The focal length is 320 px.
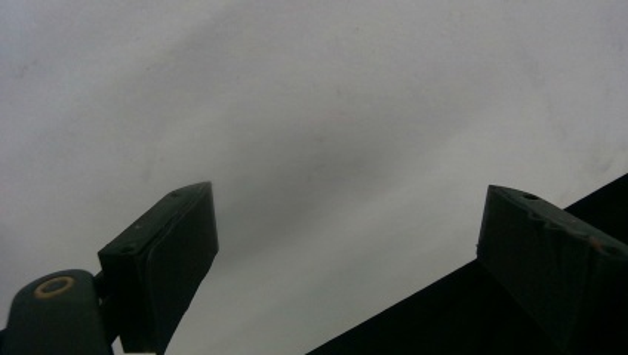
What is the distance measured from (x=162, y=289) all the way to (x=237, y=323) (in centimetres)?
9.5

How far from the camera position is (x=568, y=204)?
0.15 meters

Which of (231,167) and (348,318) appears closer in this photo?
(231,167)

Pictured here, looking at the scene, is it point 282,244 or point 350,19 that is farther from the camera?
point 282,244

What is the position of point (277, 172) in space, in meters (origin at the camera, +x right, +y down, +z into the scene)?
(-0.015, -0.002, 0.135)

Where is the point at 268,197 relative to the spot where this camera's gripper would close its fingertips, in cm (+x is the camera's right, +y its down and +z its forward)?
(-2.9, 0.1, 2.4)

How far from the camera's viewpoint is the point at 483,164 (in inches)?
5.58

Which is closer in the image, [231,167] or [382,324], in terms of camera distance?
[231,167]

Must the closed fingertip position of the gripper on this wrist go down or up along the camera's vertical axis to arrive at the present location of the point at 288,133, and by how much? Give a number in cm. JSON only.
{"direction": "up", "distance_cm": 2.5}

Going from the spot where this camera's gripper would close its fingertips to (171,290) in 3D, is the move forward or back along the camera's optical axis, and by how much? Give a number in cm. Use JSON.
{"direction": "back", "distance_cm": 3.9}

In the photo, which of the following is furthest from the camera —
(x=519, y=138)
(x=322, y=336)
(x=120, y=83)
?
(x=322, y=336)

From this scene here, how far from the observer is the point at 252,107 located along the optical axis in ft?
0.41

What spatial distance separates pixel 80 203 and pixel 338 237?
0.11 meters

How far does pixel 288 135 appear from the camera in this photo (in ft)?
0.43

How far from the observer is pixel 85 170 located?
12.7cm

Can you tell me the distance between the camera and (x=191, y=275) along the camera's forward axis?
8.7 centimetres

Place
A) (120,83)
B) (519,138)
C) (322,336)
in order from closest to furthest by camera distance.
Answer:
(120,83) < (519,138) < (322,336)

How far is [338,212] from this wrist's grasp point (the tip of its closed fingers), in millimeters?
30

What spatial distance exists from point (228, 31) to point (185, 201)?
0.220 feet

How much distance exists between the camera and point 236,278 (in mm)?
147

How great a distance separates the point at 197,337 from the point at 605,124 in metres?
0.21

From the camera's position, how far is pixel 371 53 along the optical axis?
0.12 m

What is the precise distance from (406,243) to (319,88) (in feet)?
0.27

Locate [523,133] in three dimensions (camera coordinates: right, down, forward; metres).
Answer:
(0.091, -0.019, 0.139)

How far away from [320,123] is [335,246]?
0.184 feet

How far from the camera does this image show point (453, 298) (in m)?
0.16

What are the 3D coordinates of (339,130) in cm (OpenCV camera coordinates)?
(1.0, -1.9, 13.2)
